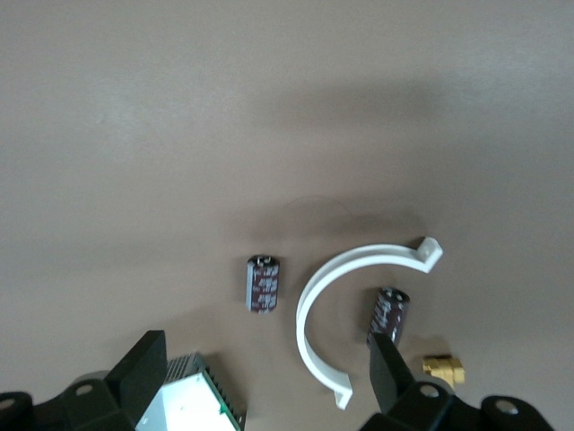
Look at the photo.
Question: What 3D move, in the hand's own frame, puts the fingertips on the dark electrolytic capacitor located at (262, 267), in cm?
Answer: 1.4 to the left; 0.7 up; 14.6 forward

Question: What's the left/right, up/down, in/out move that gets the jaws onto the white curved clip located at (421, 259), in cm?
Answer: 13.1 to the right; 1.2 up; 15.5 forward

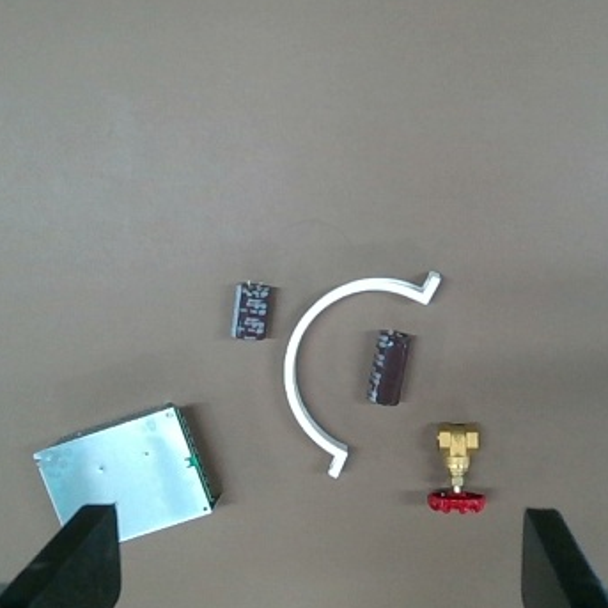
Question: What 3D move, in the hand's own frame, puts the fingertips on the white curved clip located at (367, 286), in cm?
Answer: 1.3 to the right; 2.4 up; 42.9 forward

